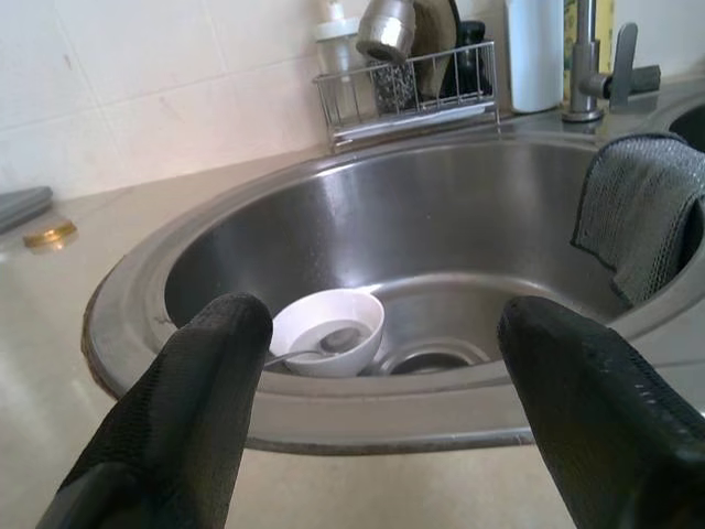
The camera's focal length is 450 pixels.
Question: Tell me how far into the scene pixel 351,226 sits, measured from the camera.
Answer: 0.522 meters

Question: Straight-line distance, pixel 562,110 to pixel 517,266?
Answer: 0.177 meters

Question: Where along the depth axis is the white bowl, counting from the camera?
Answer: 0.476 meters

